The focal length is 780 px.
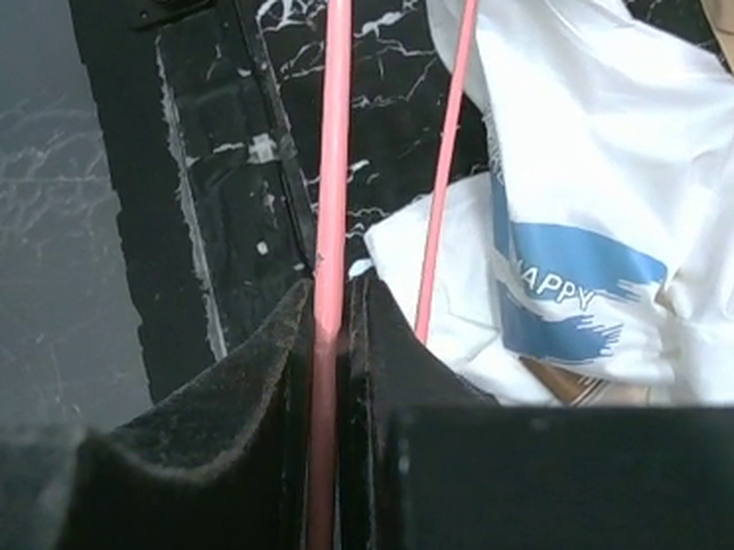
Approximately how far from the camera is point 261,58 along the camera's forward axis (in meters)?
0.54

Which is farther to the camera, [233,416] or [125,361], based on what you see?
[125,361]

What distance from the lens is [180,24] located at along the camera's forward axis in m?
0.56

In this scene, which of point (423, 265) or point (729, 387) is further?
point (423, 265)

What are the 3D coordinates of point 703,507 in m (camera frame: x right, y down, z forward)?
(0.014, 0.010, 0.033)

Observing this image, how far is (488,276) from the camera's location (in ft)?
1.51

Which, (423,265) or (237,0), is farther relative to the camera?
(237,0)

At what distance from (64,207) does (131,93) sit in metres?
0.09

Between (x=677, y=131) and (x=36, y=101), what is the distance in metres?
0.45

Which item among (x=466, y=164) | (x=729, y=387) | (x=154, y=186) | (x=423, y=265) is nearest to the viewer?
(x=729, y=387)

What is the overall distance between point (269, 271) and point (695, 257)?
10.26 inches

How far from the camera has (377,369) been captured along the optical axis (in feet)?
0.32

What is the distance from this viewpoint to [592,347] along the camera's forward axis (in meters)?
0.38

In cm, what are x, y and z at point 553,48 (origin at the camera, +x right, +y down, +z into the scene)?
(9.1, -11.1, 37.0)

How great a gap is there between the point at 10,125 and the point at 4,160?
0.03 metres

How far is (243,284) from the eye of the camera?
510 millimetres

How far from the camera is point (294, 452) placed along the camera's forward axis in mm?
106

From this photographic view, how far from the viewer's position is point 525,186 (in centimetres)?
37.5

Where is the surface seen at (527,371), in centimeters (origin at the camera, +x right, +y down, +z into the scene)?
(9.1, 5.4, 44.2)

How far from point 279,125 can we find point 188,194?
7.8 centimetres

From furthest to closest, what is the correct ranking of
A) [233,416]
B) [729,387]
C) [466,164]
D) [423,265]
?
[466,164] → [423,265] → [729,387] → [233,416]

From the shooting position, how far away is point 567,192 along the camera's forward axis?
14.77 inches

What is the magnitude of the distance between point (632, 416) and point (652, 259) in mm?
361
